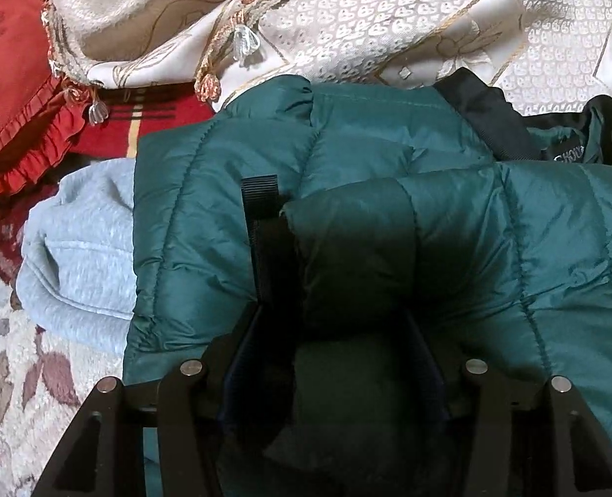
**If I'm looking through this camera, how far away is the cream embroidered cloth @ [409, 0]?**
140 millimeters.

**If I'm looking through this camera, how far away is the light grey-blue garment @ [79, 255]?**
167 millimeters.

**If I'm looking through this camera, how far away is the teal quilted puffer jacket @ [507, 236]?**
93 millimeters.

**If I'm looking through this camera, how far away is the point at [294, 191]?**
118 millimeters.

